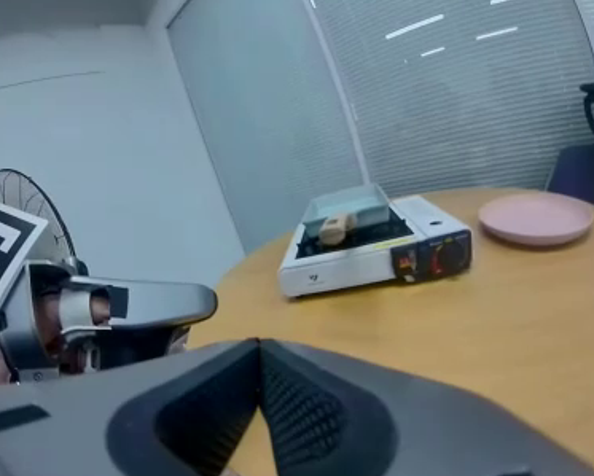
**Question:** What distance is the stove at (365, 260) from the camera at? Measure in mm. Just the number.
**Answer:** 397

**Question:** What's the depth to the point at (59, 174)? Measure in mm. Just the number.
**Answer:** 998

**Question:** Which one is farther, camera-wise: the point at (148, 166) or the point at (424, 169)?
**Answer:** point at (148, 166)

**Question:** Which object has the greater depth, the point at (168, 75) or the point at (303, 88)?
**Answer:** point at (168, 75)

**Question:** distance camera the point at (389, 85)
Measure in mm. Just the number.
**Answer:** 868

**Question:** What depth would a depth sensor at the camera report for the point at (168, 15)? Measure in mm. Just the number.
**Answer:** 1180

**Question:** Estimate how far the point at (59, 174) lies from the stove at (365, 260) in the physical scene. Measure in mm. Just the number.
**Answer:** 1679

